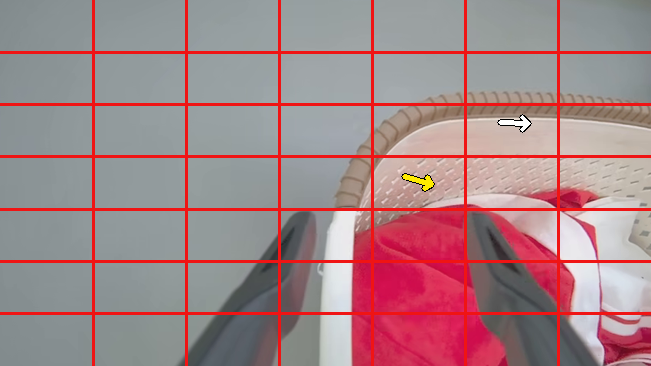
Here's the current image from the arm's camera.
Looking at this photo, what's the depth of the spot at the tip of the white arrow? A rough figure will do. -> 18 centimetres
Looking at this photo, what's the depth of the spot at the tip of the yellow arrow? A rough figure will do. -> 20 centimetres
